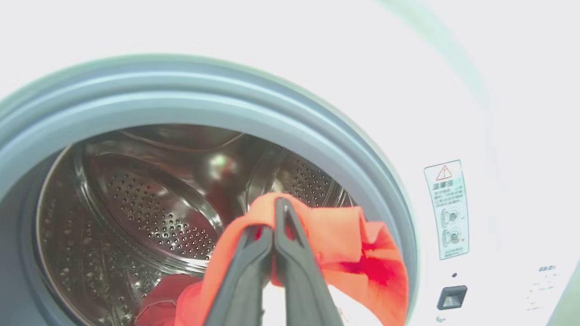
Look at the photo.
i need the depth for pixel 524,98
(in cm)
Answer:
16 centimetres
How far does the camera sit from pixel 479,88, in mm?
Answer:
157 millimetres
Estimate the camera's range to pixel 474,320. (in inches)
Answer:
9 inches
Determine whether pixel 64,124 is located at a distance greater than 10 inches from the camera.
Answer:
no
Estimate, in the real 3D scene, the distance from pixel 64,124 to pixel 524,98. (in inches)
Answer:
10 inches
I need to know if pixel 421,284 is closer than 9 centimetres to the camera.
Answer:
no
